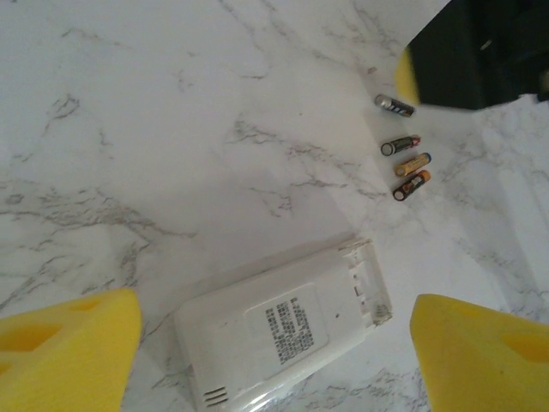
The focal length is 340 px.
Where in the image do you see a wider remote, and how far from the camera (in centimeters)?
[283,330], 15.6 centimeters

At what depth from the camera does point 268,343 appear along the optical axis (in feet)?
0.494

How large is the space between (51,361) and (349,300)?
14.8 cm

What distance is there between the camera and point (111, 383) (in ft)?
0.264

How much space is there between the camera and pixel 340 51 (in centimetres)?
25.9

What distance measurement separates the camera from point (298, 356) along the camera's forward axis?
6.18 inches

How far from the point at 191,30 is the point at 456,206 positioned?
0.843ft

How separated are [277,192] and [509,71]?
0.136m

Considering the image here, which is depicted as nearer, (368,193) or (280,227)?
(280,227)

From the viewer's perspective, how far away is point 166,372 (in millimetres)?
142

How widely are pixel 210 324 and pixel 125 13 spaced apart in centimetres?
15.8

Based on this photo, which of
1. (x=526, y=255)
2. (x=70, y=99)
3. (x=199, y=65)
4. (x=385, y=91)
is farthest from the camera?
(x=526, y=255)

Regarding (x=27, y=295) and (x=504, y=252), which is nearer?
(x=27, y=295)

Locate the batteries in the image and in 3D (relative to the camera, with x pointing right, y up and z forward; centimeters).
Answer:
[413,163], at (10.8, 3.2, 25.9)

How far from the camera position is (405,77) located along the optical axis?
0.683ft

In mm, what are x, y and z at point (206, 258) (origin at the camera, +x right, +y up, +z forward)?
(-32, -26, 163)

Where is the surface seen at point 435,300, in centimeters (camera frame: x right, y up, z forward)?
(4.1, -2.4, 8.4)

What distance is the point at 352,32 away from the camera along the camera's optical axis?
0.273 m

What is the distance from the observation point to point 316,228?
0.669 ft
